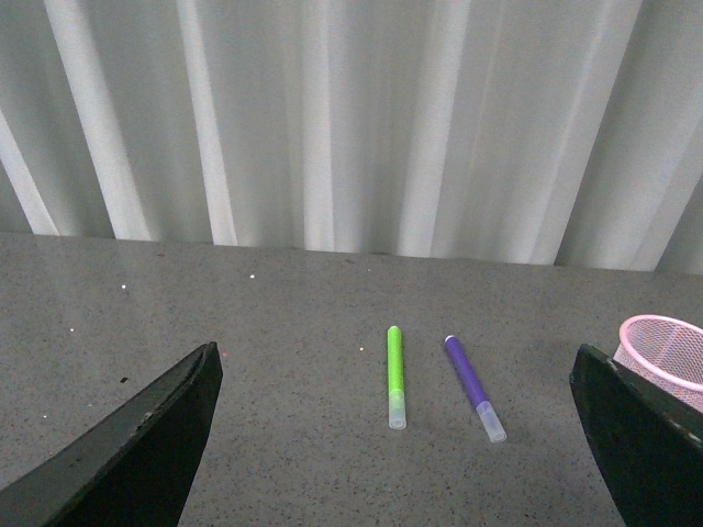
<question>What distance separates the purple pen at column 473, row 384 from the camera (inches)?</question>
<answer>17.3 inches.</answer>
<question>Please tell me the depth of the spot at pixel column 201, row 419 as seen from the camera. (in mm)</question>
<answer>90 millimeters.</answer>
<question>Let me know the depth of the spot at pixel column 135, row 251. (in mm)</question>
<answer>663 millimeters.</answer>
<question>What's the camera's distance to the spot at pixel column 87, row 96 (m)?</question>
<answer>0.552 meters.</answer>
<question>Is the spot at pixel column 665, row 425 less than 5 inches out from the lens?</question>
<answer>Yes.</answer>
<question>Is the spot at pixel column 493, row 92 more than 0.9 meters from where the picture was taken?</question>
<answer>No.</answer>
